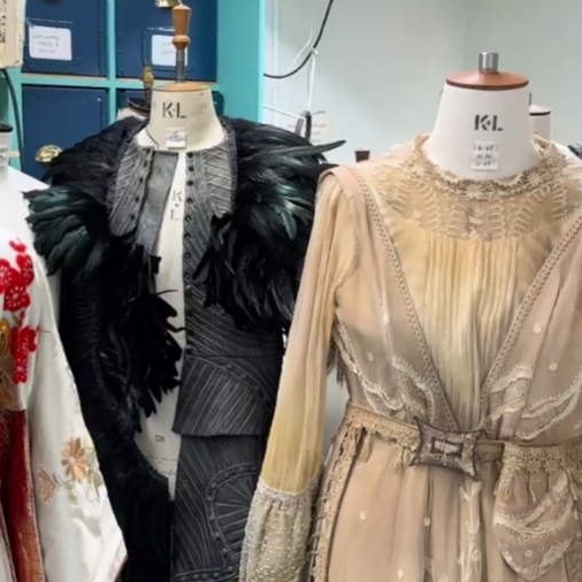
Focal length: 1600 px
Depth comparison of the white dress form seen at (x=181, y=138) and the sheer beige sleeve seen at (x=296, y=423): the farther is the white dress form.
From where the picture was taken, the belt buckle on dress is about 2.03 m away.
Relative to the camera, point (x=263, y=392) sits at a depth of 2.42 m.
